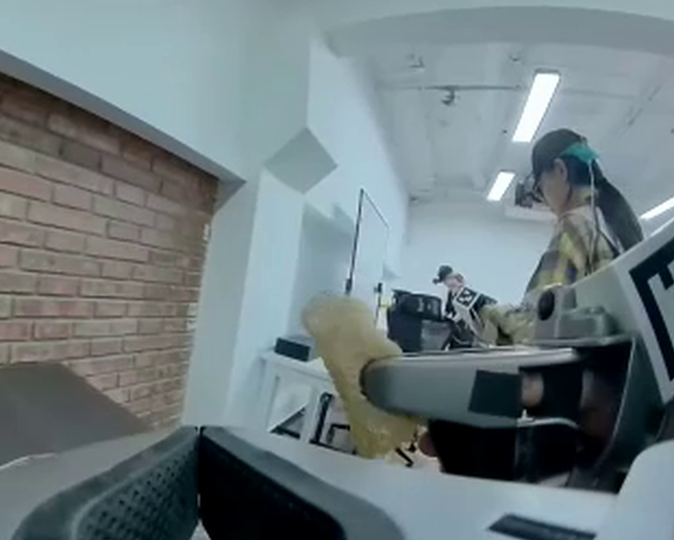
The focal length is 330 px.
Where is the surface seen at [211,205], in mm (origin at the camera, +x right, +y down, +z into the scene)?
(-469, -255, 1195)

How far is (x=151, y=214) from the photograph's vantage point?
89.6 centimetres

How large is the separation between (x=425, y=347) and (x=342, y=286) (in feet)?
2.568

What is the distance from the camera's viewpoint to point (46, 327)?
0.581m

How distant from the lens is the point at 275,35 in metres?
1.181

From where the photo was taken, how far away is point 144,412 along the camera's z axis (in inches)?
37.79

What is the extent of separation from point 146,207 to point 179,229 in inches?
6.77

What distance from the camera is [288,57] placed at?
1163 millimetres

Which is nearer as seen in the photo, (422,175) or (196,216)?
(196,216)

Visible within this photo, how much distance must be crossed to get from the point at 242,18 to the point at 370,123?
7.244 feet

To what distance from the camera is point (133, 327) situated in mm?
874

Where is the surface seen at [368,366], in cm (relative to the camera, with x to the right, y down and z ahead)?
(1.8, 5.1, 18.2)

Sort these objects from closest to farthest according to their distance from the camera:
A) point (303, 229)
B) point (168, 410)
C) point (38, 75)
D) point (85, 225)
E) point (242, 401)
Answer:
point (38, 75)
point (85, 225)
point (168, 410)
point (242, 401)
point (303, 229)

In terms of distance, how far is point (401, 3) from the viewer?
1184mm

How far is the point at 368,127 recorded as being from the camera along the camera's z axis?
3047mm

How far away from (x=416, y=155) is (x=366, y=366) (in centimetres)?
479.1

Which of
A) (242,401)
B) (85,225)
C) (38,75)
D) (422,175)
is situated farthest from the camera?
(422,175)

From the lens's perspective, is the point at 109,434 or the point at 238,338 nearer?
the point at 109,434

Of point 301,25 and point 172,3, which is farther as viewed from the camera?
point 301,25

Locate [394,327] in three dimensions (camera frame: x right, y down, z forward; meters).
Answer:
(0.457, 0.445, 2.711)

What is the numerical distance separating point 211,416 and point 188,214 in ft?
2.572

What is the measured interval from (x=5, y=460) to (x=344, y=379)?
0.476 meters

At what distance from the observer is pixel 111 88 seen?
565 mm
